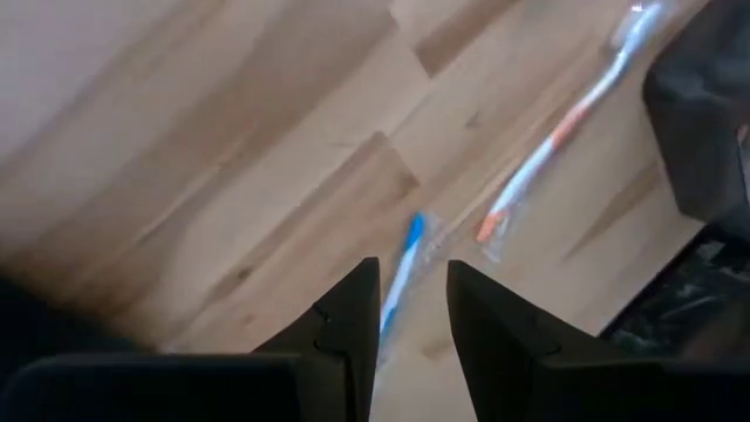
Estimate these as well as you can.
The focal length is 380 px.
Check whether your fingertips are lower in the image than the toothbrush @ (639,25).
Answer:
yes
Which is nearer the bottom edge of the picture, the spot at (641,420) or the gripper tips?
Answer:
the spot at (641,420)
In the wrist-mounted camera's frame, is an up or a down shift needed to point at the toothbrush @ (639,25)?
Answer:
up
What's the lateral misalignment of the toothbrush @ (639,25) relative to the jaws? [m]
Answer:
right by 0.171 metres
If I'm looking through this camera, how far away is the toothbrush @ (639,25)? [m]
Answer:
0.260 metres
